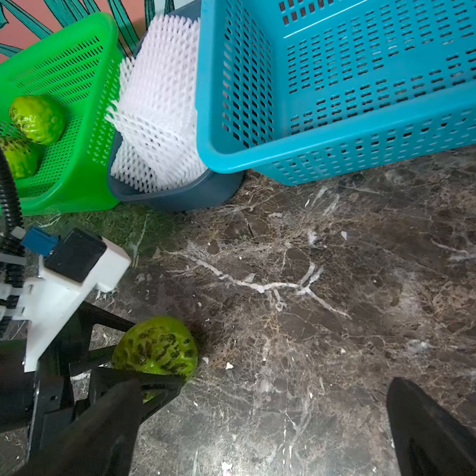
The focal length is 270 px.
I'm teleoperating. How do I nudge the gripper in its own frame to get to the blue basket at (418, 136)? Tell me briefly.
Answer:
11.6 cm to the right, 6.7 cm up and 14.8 cm forward from the fingertips.
